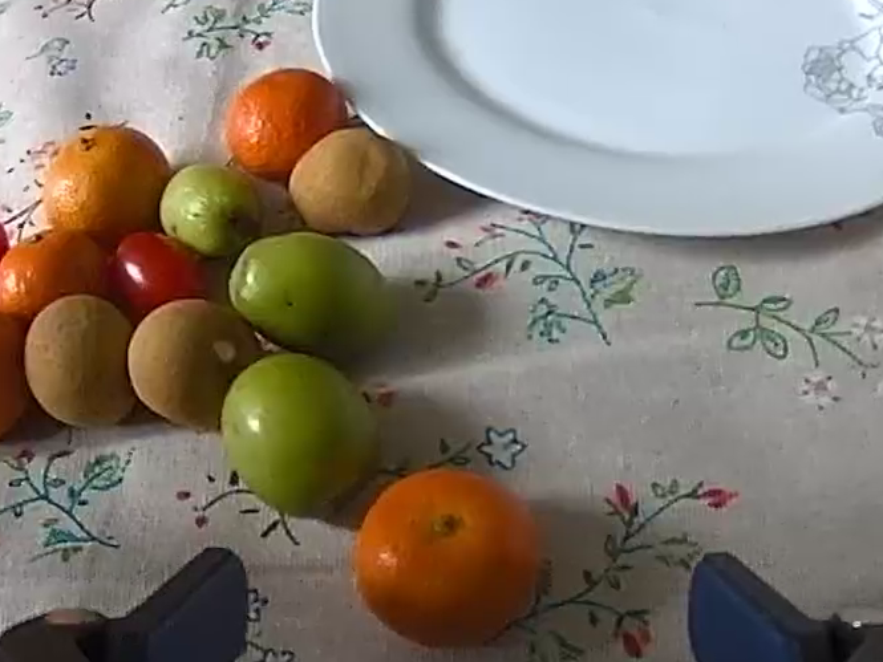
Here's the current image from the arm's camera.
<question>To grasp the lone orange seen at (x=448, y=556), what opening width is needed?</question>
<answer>3.4 centimetres</answer>
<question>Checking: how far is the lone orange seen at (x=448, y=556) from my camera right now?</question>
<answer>16.5 centimetres</answer>
